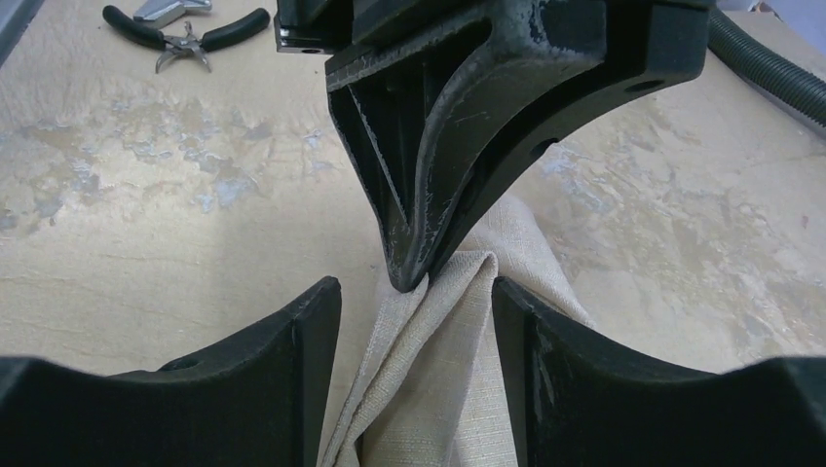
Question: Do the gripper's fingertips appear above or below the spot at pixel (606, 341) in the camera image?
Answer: Above

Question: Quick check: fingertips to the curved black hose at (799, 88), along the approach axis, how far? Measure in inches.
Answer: 8.8

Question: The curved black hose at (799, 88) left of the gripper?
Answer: No

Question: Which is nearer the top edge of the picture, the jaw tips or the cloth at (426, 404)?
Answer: The jaw tips

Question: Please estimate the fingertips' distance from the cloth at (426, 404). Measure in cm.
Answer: 4.9

